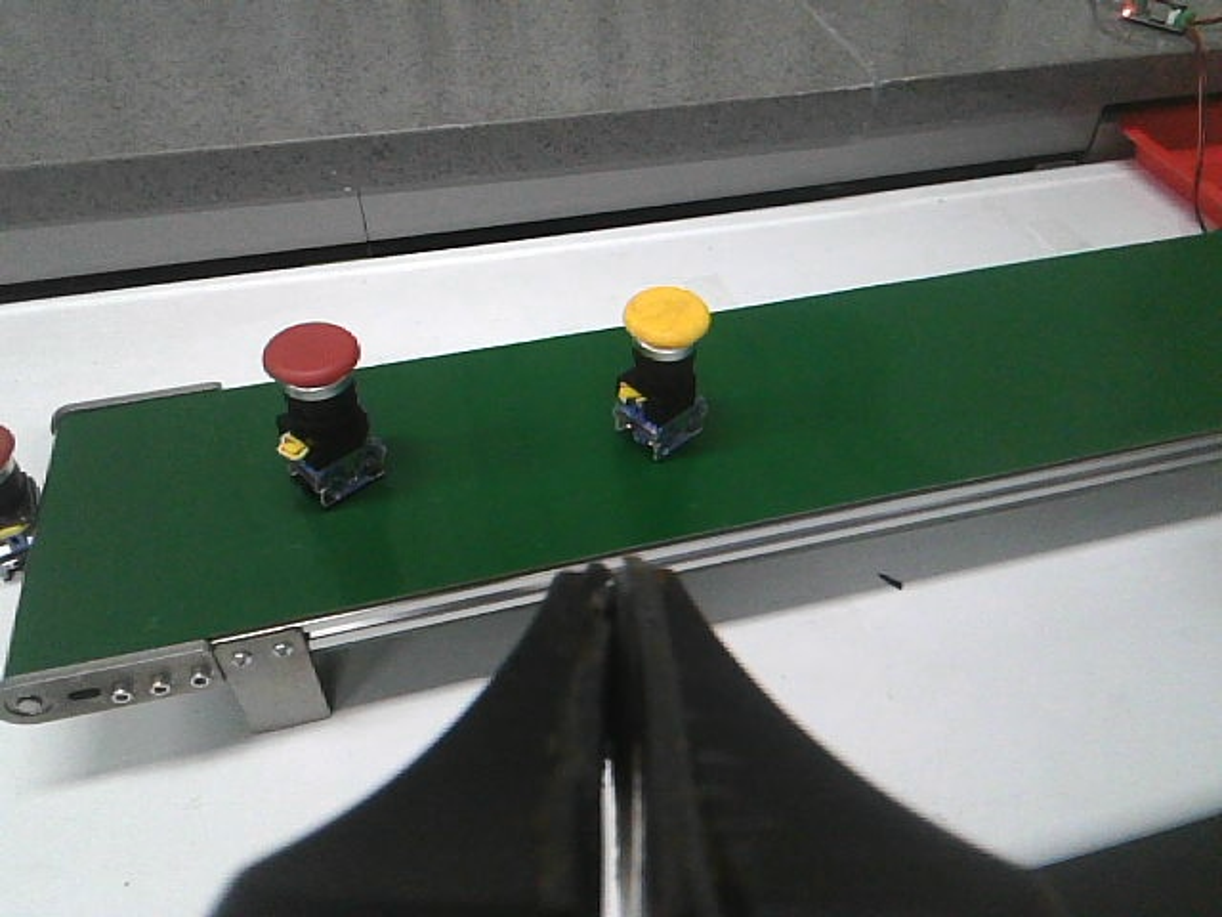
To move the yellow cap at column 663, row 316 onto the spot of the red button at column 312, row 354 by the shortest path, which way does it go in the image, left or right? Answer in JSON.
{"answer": "left"}
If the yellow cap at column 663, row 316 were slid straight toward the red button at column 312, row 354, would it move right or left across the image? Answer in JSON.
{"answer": "left"}
